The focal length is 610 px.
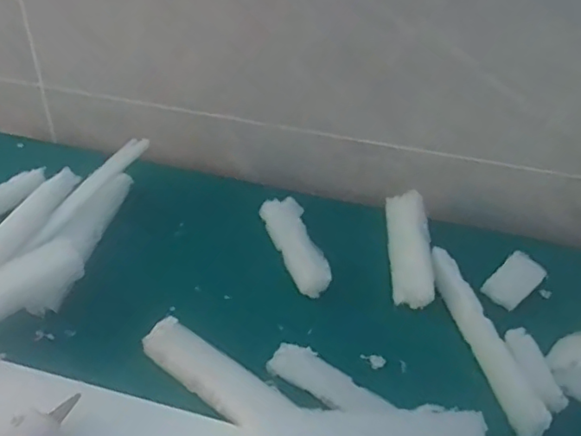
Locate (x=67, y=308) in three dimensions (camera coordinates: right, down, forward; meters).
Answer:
(-0.181, 0.074, 0.496)

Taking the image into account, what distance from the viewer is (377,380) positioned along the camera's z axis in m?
0.47

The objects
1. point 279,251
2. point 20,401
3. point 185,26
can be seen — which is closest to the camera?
point 20,401

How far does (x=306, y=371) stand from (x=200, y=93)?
1.079 feet

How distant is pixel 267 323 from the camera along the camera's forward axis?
1.643ft

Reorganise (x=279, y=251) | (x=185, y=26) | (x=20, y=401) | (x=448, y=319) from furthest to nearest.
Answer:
(x=185, y=26) > (x=279, y=251) > (x=448, y=319) > (x=20, y=401)

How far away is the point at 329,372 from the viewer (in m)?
0.46

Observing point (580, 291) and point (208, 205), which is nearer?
point (580, 291)

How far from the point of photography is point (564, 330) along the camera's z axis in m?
0.50

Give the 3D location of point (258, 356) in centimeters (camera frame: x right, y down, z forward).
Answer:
(-2.5, 10.8, 47.6)

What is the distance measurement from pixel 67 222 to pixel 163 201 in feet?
0.35

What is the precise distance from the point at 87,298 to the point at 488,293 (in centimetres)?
34.0

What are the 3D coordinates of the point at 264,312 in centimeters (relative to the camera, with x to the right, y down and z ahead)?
(-2.2, 7.9, 50.8)

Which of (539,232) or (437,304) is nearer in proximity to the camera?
(437,304)

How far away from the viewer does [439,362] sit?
1.561 ft

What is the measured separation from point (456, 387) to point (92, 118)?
0.47 metres

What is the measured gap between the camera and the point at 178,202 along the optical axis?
2.017ft

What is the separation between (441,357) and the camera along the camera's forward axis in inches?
18.84

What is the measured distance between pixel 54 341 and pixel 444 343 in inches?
12.15

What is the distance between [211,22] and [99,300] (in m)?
0.29

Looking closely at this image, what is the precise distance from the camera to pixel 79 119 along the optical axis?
0.68 m

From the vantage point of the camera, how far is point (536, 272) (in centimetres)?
53.7

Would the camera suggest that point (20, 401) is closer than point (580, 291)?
Yes
